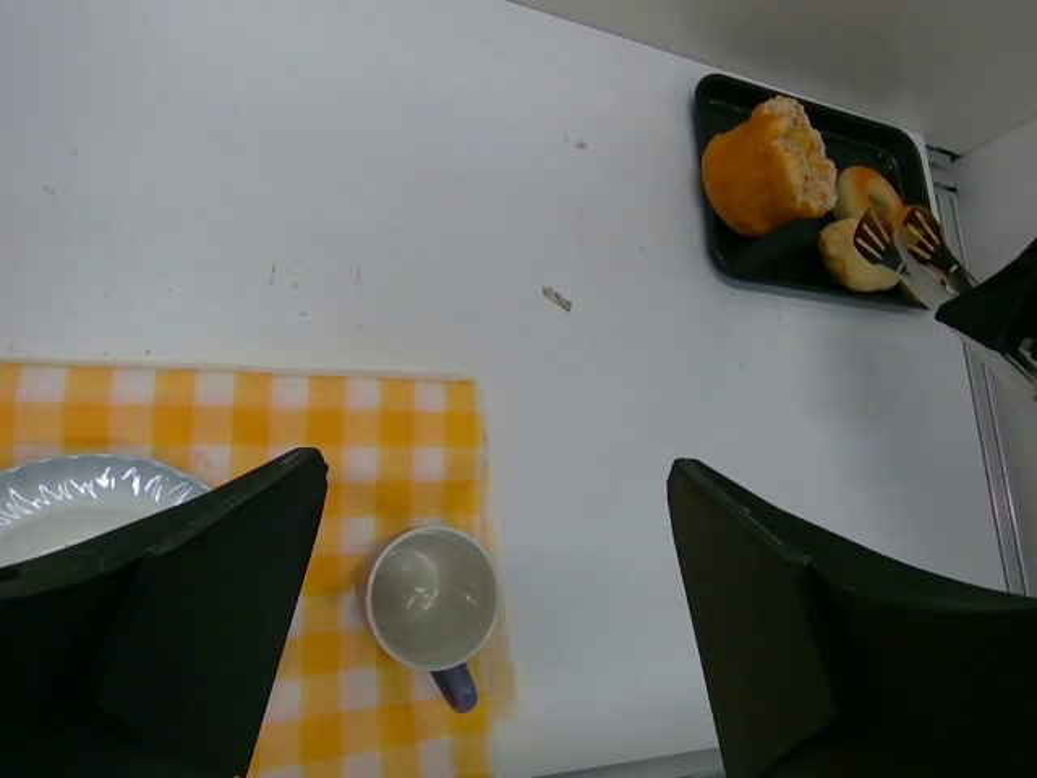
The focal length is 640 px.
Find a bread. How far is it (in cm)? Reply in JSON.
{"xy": [768, 174], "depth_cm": 59.4}
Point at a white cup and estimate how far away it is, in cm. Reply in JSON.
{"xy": [430, 603], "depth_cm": 42.9}
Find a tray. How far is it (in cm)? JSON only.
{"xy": [783, 258], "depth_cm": 69.0}
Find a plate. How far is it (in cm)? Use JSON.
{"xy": [62, 501], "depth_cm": 37.3}
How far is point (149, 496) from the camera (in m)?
0.391
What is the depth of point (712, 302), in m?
0.638
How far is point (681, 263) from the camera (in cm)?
63.5
